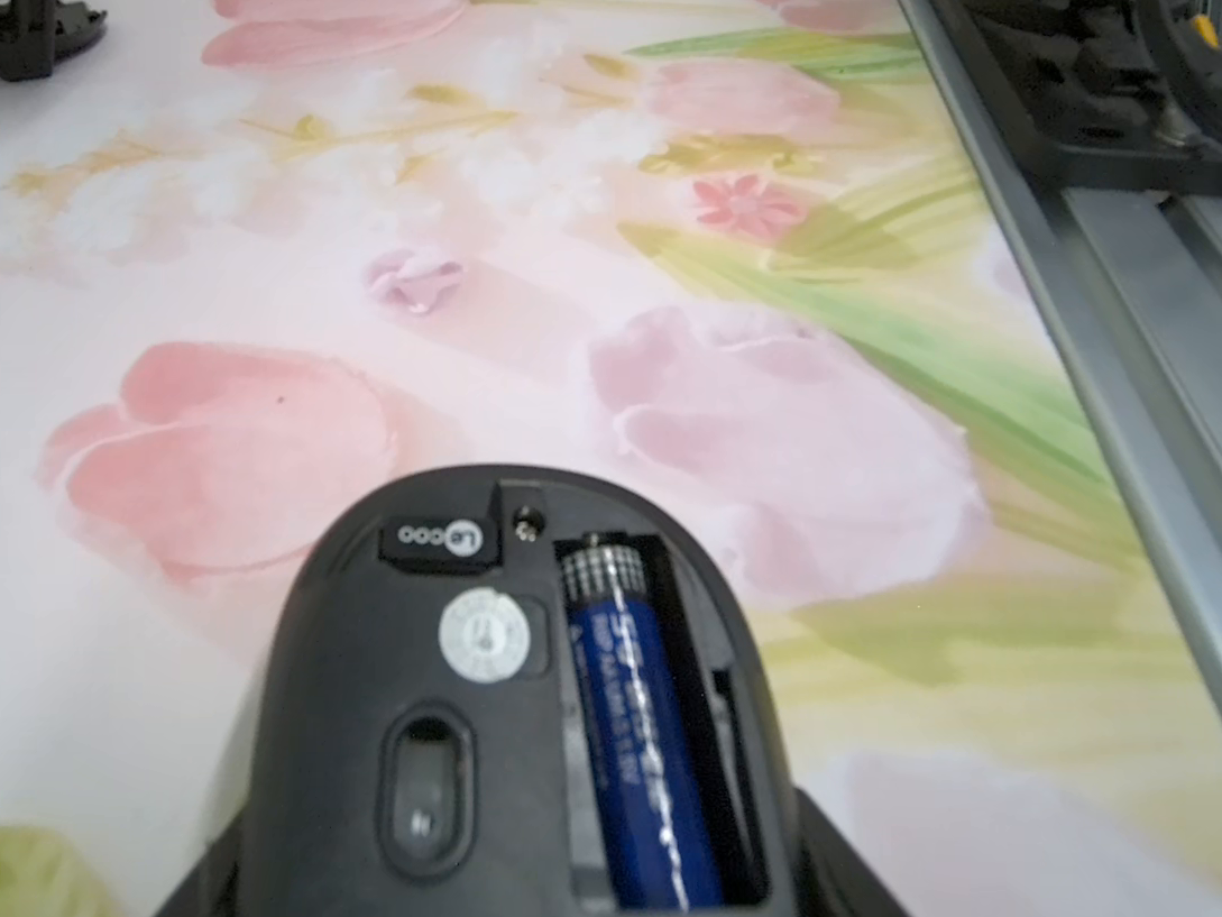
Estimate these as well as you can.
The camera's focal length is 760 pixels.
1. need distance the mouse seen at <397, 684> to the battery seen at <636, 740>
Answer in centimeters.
about 2.4 cm
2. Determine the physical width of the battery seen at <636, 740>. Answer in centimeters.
about 1.0 cm
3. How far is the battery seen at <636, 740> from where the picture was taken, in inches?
about 2.9 in
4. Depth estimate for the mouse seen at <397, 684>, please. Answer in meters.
about 0.075 m
